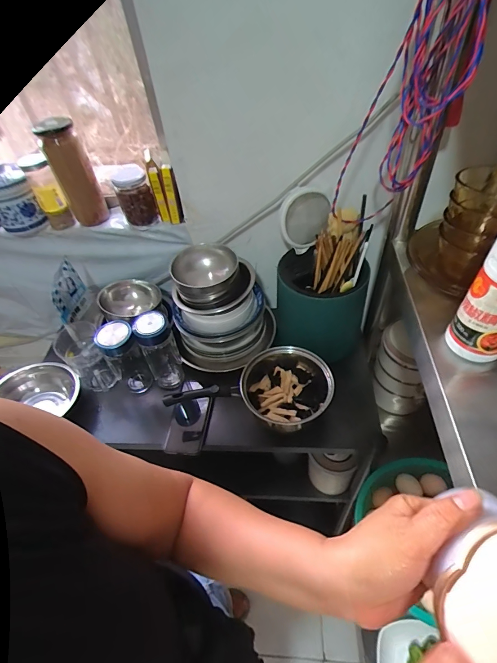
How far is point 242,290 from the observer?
689 millimetres

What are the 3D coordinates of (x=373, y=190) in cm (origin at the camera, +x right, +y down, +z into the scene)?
(24.5, -27.6, 69.8)

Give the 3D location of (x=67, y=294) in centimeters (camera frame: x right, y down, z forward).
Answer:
(-38.0, -7.8, 74.8)

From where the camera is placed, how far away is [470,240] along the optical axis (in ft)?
1.660

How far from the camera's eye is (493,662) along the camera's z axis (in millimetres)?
183

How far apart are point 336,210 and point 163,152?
0.396m

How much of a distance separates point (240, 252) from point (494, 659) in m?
0.740

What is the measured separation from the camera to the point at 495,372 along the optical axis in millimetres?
472

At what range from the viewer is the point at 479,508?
0.767ft

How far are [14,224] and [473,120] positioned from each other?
904 millimetres

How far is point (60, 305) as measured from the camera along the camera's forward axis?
0.723 metres

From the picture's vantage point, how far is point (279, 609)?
112.1 centimetres

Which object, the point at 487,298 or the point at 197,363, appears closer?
the point at 487,298

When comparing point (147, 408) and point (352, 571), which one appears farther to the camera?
point (147, 408)

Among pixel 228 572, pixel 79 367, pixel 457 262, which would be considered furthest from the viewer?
pixel 79 367

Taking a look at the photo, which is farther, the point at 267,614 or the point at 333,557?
the point at 267,614

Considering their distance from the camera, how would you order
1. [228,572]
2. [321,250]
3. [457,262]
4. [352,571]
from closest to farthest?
1. [352,571]
2. [228,572]
3. [457,262]
4. [321,250]

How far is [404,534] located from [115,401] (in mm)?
664

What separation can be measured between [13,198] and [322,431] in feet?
2.634

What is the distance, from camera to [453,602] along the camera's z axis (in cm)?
19.8

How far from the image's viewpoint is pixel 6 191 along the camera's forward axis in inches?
29.44

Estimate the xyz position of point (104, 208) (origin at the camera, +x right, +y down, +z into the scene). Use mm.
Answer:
(-326, -278, 808)

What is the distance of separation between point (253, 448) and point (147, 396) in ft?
0.859
